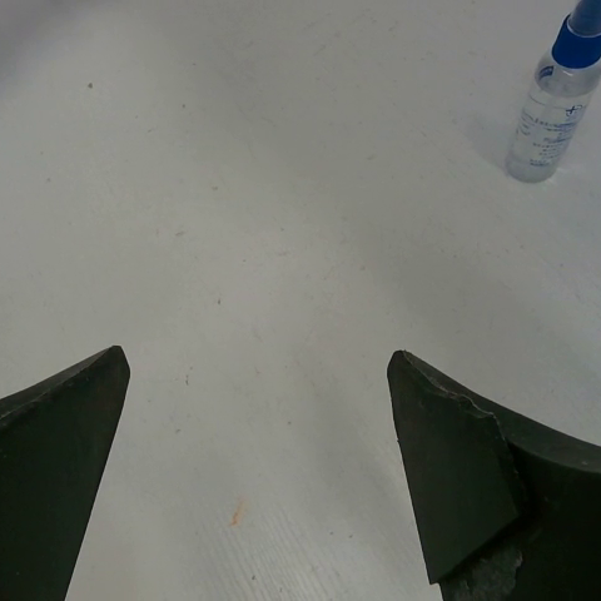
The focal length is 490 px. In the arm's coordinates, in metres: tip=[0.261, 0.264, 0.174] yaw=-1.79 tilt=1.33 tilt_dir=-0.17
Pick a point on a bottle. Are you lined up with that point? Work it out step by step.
Bottle: pixel (570, 69)
Going straight down, the gripper lands at: (320, 446)
Gap right in the picture ≈ 0.144 m
Gap up in the picture ≈ 0.164 m
Picture right, in the arm's axes = (cos(yaw), sin(yaw)) = (cos(-1.79), sin(-1.79)) = (-0.217, -0.976)
Picture up, in the arm's axes = (-sin(yaw), cos(yaw)) = (0.976, -0.217)
Move = gap right * picture right + gap up * picture up = 0.144 * (-0.217, -0.976) + 0.164 * (0.976, -0.217) = (0.129, -0.176) m
New position = tip + move = (0.261, 0.264) + (0.129, -0.176) = (0.390, 0.088) m
Length of the move = sqrt(0.129^2 + (-0.176)^2) = 0.218 m
Lined up (within 0.02 m)? 0.218 >= 0.02, so no
